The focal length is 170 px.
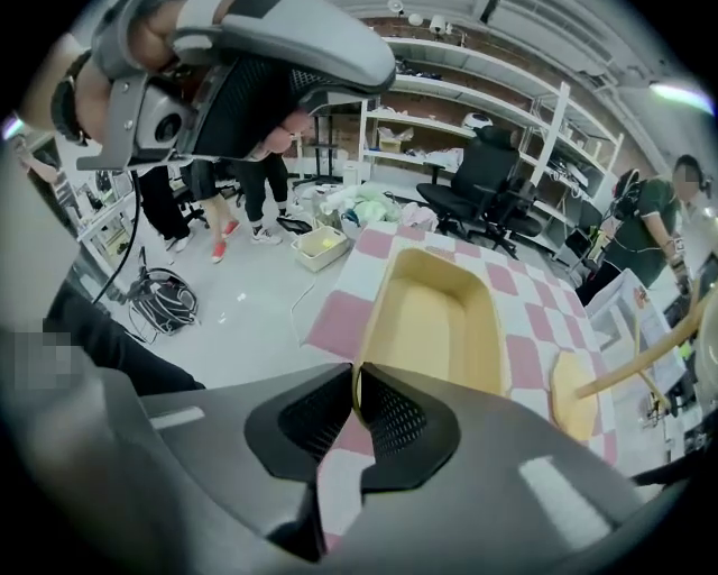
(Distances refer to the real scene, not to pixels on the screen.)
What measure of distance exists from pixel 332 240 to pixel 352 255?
103.0 cm

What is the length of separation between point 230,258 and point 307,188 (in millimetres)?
1629

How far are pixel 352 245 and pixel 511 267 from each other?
2.789 ft

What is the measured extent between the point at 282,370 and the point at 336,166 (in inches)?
107.39

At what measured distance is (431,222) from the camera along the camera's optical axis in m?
1.130

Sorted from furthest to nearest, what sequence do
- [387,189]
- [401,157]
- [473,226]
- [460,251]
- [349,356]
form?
[387,189], [473,226], [401,157], [460,251], [349,356]

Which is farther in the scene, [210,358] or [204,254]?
[204,254]

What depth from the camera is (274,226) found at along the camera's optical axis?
1450mm

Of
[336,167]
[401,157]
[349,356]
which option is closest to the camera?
[349,356]

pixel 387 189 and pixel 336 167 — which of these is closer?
pixel 387 189

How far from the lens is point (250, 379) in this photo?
0.650 meters

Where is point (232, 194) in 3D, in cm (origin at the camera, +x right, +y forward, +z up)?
(-187.4, 198.1, 129.6)

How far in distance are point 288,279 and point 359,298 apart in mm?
926

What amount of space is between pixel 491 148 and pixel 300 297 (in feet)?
6.089

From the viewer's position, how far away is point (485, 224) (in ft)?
5.401

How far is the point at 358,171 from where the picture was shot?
1.802 metres

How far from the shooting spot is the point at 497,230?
141.0 centimetres

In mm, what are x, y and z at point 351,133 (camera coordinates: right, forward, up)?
(-113, 1885, 2067)

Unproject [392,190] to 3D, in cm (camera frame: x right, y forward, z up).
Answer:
(39.6, 191.4, 113.8)

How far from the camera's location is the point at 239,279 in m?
1.015

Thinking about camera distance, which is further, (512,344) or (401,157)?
(401,157)

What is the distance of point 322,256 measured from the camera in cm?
104.2

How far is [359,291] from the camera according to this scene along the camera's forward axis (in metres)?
0.243
